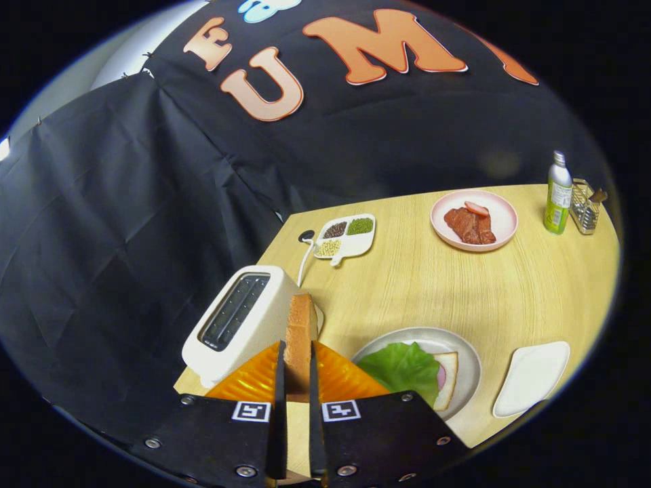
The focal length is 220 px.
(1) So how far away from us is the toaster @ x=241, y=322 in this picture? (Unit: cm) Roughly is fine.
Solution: 26 cm
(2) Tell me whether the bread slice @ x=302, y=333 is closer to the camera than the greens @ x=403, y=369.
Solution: Yep
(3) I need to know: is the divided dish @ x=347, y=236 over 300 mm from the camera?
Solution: Yep
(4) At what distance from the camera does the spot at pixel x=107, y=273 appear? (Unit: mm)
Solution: 549 mm
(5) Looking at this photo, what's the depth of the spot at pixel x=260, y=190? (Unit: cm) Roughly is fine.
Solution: 101 cm
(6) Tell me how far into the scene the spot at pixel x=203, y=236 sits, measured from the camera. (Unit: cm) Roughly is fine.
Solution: 91 cm
